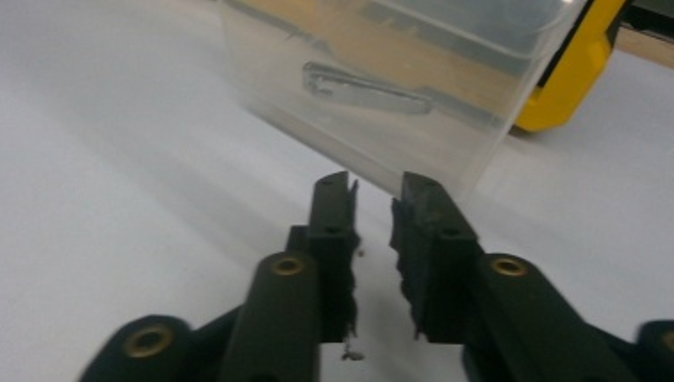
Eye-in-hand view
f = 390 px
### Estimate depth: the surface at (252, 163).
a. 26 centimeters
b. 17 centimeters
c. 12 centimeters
b.

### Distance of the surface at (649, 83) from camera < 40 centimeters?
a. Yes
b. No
a.

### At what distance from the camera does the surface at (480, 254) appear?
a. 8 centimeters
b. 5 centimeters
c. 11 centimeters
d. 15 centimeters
a.

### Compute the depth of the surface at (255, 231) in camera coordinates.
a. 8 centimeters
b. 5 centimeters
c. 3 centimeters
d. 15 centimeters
d.

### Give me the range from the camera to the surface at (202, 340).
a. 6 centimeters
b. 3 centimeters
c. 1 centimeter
a.

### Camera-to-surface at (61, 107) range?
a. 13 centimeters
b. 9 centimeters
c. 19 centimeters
c.

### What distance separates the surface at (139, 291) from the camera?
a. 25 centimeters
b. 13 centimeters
b.

